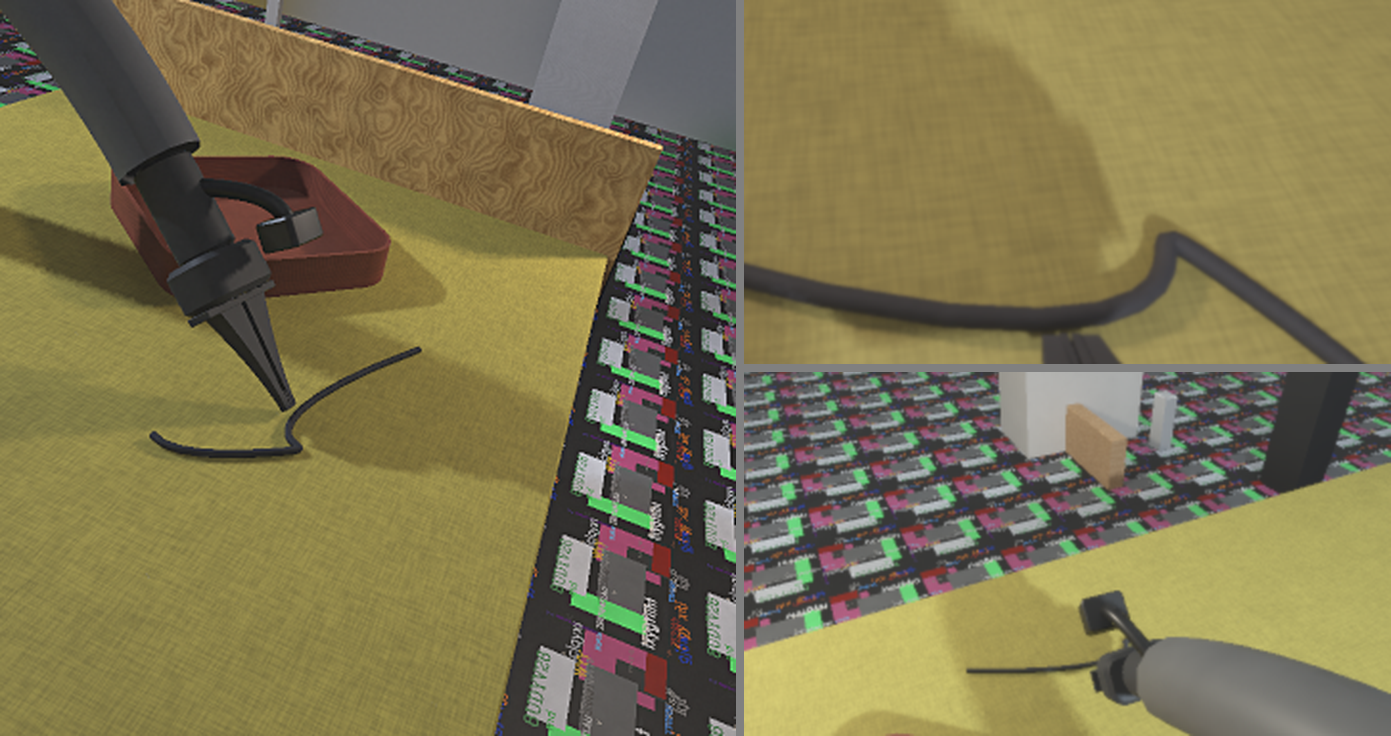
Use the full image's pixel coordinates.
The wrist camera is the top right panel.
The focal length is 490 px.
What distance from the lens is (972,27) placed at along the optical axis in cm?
19.0

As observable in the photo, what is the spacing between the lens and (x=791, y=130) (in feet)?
0.47

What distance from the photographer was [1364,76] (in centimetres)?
21.9

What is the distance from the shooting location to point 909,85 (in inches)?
6.52

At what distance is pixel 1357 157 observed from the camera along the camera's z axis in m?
0.19

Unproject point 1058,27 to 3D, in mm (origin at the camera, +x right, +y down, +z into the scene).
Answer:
(-5, -61, 201)

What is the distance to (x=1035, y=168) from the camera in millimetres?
156

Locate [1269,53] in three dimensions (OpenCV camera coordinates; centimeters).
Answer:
(7.8, -5.1, 21.7)

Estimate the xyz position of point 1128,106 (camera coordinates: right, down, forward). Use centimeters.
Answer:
(2.0, -2.6, 18.2)

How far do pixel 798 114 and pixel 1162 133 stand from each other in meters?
0.12

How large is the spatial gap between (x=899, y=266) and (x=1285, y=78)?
0.16m

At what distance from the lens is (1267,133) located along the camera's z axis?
188 millimetres

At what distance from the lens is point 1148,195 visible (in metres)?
0.16

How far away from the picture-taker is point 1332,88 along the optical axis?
0.21 meters
